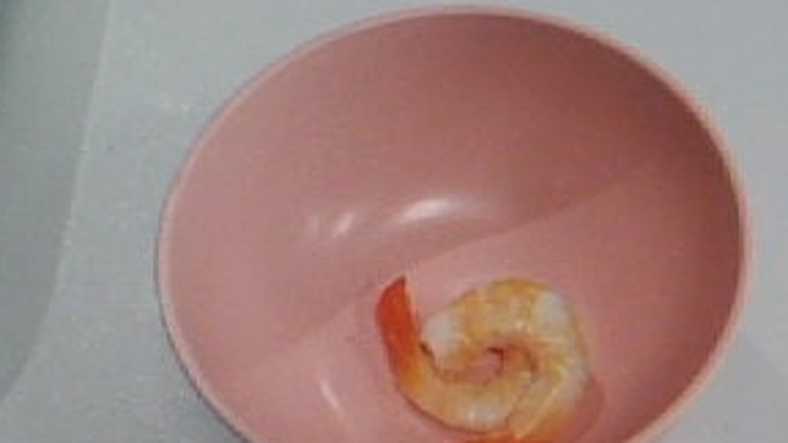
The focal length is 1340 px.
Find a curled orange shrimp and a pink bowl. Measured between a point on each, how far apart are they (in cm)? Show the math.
Curled orange shrimp: pixel (496, 367), depth ≈ 34.2 cm
Pink bowl: pixel (447, 149), depth ≈ 35.9 cm
Difference across the image ≈ 5.9 cm
Depth difference = 35.9 − 34.2 = 1.7 cm
Straight-line distance = √(difference across the image² + depth difference²) = √(5.9² + 1.7²) = 6.1 cm
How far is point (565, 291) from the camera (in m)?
0.349
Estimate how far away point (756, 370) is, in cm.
35.4
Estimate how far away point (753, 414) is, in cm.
34.8
